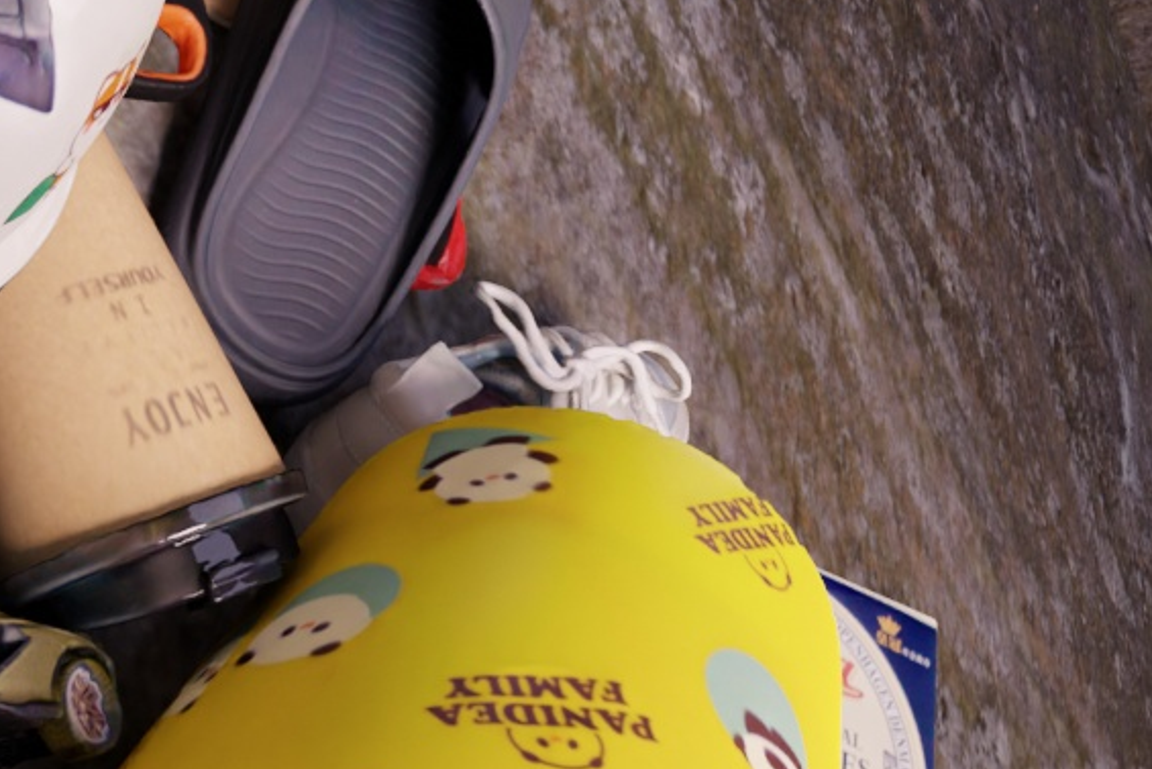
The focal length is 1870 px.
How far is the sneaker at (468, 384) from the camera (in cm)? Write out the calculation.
Edges: (288, 461), (688, 366)
Physical size parallel to the image plane: about 15.7 cm
Apparent size = sqrt((688 - 288)^2 + (461 - 366)^2) = 411 px
Distance = focal length * physical size / apparent size = 1870 * 15.7 / 411 = 71.4 cm
